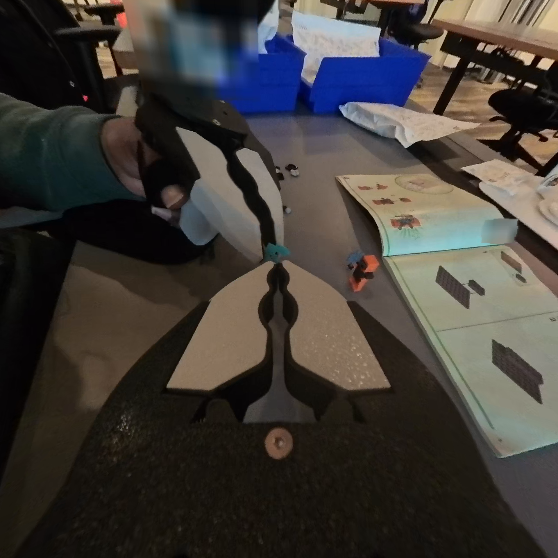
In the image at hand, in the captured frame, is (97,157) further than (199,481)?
Yes

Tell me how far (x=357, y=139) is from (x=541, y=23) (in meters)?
5.390

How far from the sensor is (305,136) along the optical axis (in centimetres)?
48.4

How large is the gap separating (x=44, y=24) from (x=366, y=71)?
49.99 inches

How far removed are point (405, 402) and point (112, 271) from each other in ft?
0.955

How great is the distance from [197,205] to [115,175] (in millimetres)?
132

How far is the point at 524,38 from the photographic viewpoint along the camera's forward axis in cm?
132.9

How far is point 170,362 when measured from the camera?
71mm

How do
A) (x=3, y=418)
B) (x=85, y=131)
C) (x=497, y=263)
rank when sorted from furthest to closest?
1. (x=497, y=263)
2. (x=85, y=131)
3. (x=3, y=418)

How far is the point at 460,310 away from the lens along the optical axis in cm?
24.8

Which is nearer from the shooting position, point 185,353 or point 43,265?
point 185,353

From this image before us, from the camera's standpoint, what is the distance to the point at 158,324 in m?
0.221

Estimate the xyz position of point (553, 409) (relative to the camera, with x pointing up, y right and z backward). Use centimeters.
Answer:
(-10.9, 22.9, -19.5)

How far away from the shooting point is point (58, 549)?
1.46 inches

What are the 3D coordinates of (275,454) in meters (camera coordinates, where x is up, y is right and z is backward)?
(-0.039, -0.001, -0.052)

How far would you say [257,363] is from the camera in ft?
0.232

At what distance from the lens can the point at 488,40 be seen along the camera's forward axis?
1373 mm
